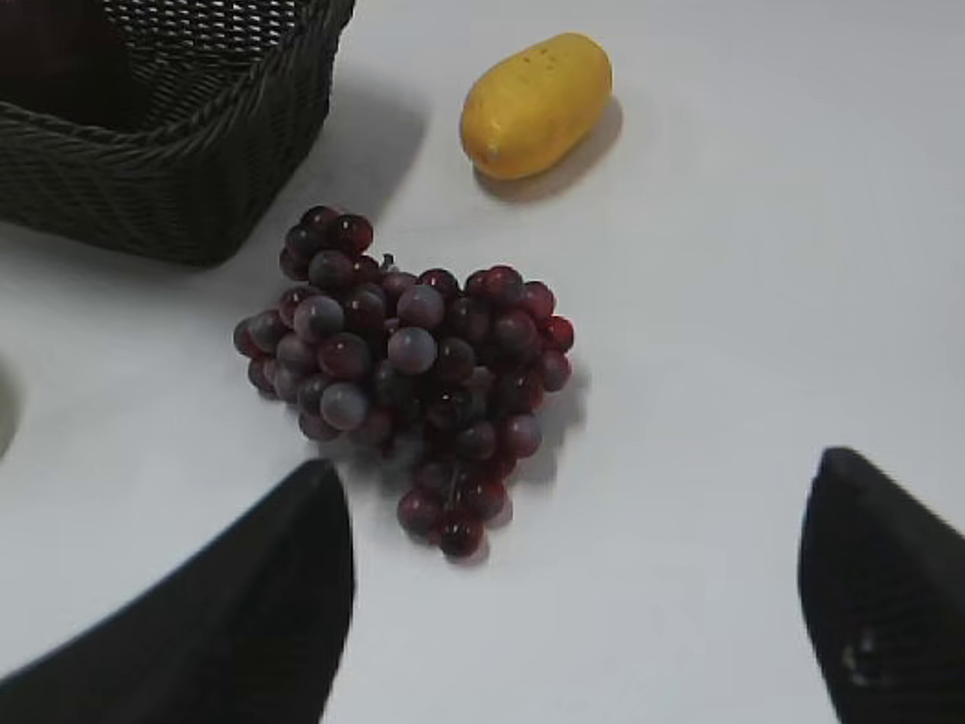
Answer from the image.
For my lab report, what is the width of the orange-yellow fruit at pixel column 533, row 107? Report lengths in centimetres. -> Around 6.3 centimeters
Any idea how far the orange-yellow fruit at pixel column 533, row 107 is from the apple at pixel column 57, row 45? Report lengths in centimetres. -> Around 23.2 centimeters
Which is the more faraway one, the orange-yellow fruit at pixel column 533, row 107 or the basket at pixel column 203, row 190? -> The orange-yellow fruit
